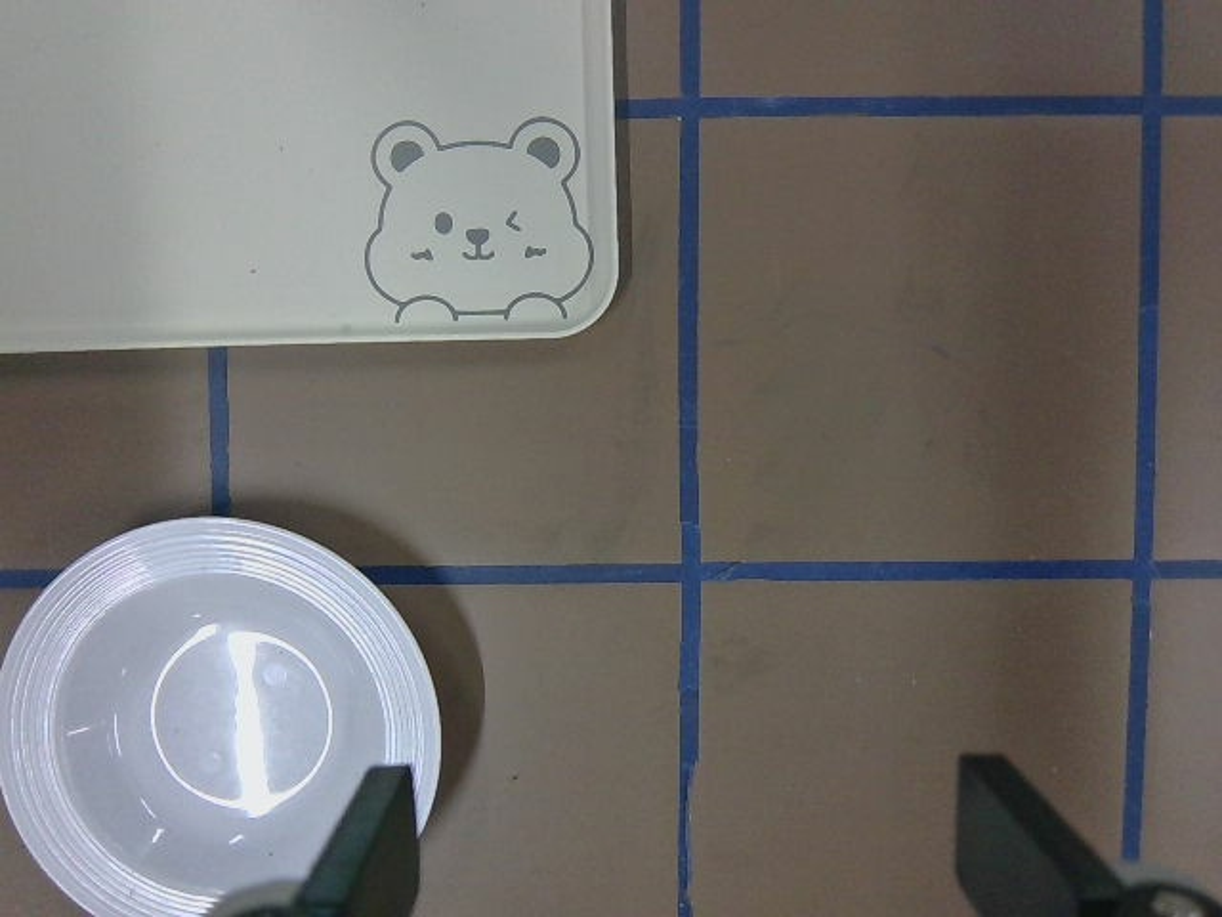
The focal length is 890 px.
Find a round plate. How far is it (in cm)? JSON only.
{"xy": [210, 679], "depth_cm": 46.3}
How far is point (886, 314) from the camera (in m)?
0.46
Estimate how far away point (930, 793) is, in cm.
47.0
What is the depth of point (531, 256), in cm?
45.2
